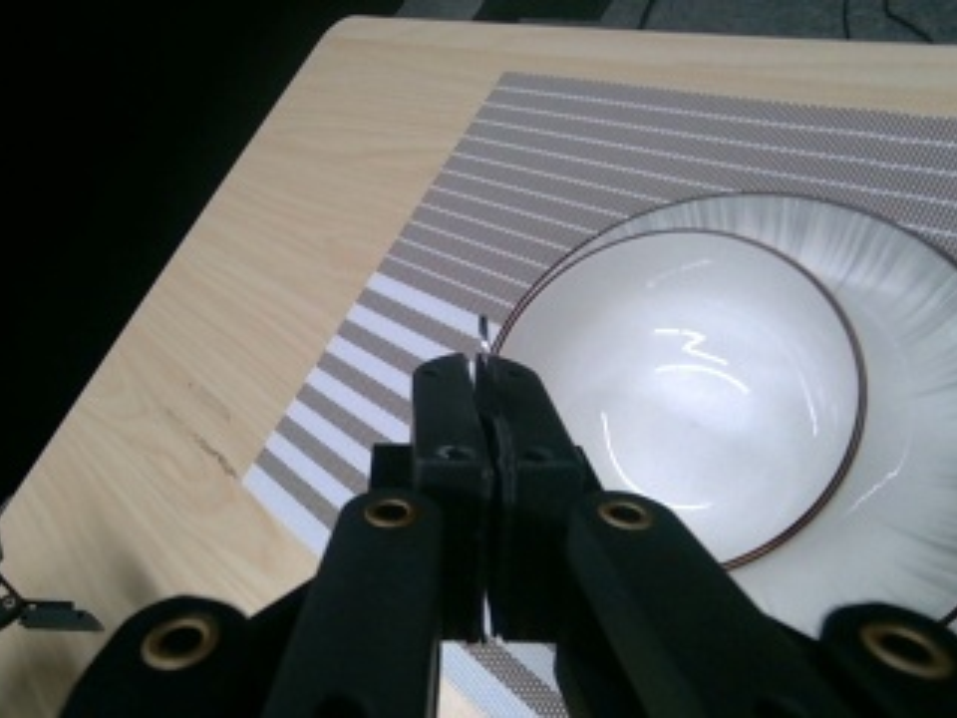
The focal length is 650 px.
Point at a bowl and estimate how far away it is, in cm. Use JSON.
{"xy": [698, 372], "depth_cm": 24.4}
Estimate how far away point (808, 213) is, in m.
0.244
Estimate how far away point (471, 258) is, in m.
0.361
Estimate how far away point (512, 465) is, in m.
0.080
